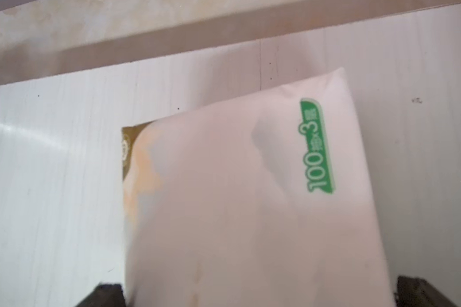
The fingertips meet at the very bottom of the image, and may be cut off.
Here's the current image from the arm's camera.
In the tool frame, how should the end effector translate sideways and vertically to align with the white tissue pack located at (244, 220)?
0.4 cm left; 2.9 cm up

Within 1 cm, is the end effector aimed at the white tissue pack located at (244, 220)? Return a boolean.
False

